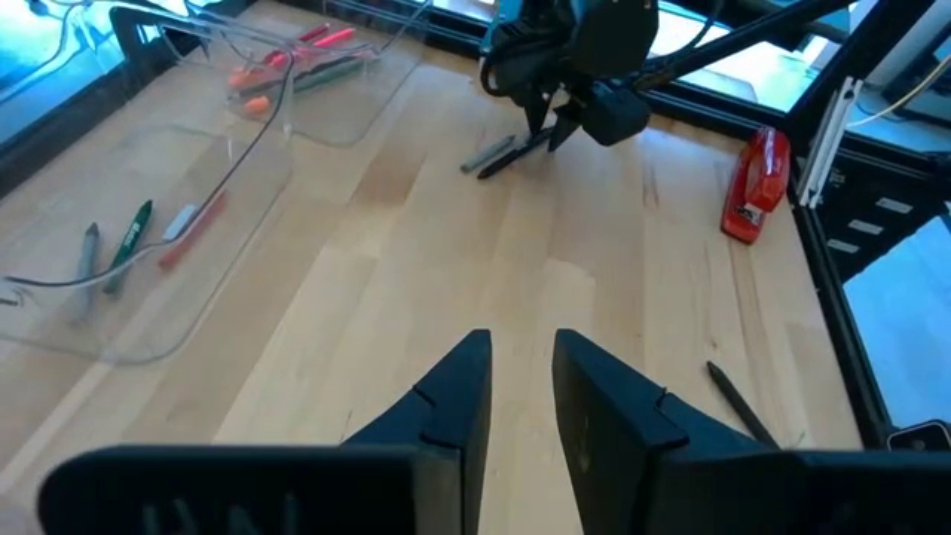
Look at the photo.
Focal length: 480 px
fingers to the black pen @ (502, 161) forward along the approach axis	42.5 centimetres
